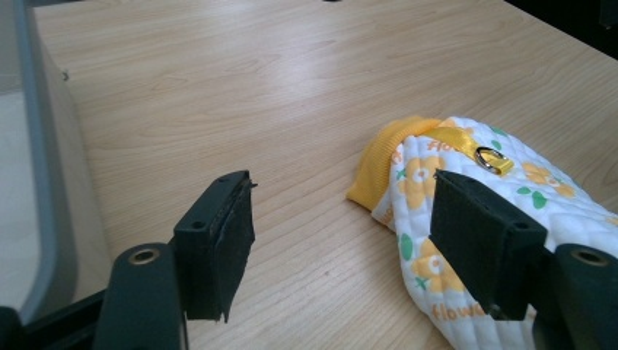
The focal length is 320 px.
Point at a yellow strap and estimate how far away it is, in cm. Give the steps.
Pixel: (454, 136)
Edges: (436, 128), (510, 168)
Size in the image = sqrt((510 - 436)^2 + (168 - 128)^2) = 84 px
Physical size ≈ 4.8 cm
Depth = focal length * physical size / size in the image = 320 * 4.8 / 84 = 18.3 cm
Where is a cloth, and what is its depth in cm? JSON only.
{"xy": [404, 155], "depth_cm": 19.3}
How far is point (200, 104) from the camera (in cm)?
27.6
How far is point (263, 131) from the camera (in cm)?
26.3
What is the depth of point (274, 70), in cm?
31.5
